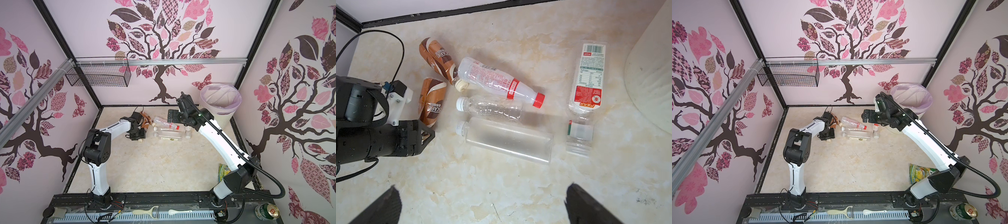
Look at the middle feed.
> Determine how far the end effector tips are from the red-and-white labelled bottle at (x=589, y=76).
roughly 30.5 centimetres
